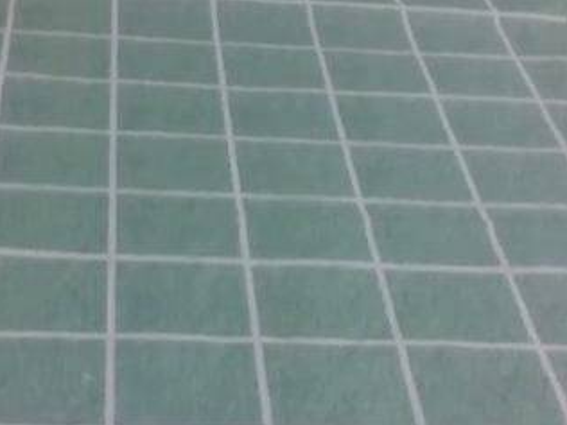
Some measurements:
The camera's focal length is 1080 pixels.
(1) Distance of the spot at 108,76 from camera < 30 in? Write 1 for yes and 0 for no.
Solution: 1
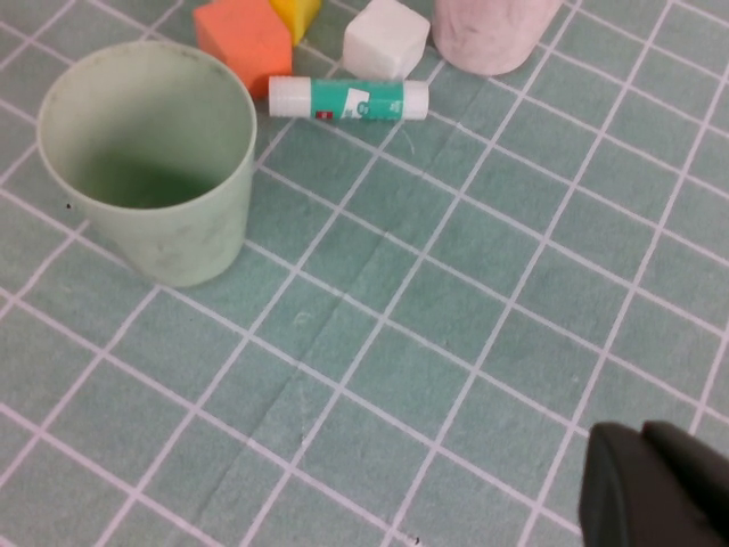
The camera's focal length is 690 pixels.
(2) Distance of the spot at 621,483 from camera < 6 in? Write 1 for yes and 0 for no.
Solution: 1
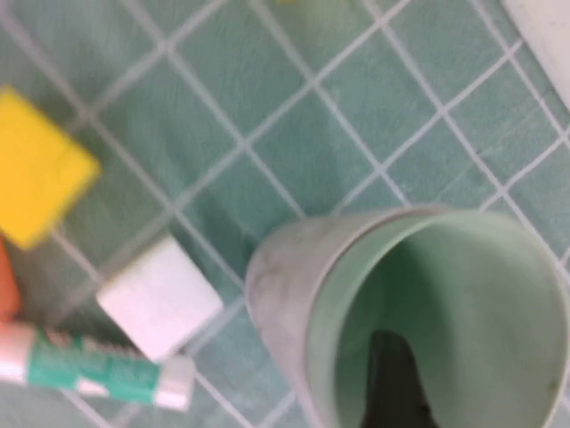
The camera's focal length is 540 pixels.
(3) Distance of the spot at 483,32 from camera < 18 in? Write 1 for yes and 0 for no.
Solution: 1
